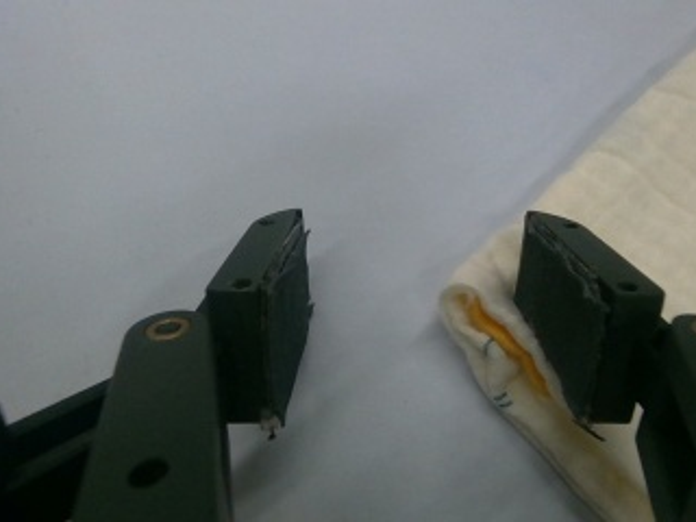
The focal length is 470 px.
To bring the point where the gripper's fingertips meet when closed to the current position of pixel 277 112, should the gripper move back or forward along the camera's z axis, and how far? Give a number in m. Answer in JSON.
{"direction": "forward", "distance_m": 0.028}

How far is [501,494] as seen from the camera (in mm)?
91

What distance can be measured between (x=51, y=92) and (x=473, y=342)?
137 mm

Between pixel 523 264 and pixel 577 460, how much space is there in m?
0.040

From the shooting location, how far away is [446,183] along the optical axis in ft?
0.413

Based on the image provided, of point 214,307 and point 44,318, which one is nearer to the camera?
point 214,307

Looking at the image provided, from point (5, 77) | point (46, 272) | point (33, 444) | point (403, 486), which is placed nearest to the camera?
point (33, 444)

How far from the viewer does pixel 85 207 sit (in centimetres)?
12.3

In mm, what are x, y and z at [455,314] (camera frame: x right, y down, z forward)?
(25, 12, 106)

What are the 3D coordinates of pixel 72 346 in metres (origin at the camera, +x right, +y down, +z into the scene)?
(-0.059, 0.018, 0.105)

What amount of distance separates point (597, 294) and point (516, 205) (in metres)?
0.056

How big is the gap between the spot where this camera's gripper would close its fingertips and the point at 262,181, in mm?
49

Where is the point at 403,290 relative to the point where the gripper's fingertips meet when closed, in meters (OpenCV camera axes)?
(-0.005, 0.005, 0.001)

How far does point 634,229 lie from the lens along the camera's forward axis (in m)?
0.106

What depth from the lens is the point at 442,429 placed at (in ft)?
0.317

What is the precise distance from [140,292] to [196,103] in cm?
6.0

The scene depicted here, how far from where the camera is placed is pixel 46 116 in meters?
0.137

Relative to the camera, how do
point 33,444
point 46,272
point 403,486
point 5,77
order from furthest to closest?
point 5,77, point 46,272, point 403,486, point 33,444

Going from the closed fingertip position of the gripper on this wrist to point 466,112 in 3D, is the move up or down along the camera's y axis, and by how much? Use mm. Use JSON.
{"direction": "up", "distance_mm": 46}

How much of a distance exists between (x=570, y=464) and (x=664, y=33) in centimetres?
15.1

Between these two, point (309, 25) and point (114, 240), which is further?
point (309, 25)

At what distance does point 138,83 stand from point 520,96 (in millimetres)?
115

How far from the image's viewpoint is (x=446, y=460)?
0.094m

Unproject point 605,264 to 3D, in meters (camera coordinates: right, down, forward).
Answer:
(0.042, 0.001, 0.074)

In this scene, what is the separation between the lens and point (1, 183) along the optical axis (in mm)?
126

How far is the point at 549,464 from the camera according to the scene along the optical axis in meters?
0.093

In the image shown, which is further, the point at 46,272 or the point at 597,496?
the point at 46,272
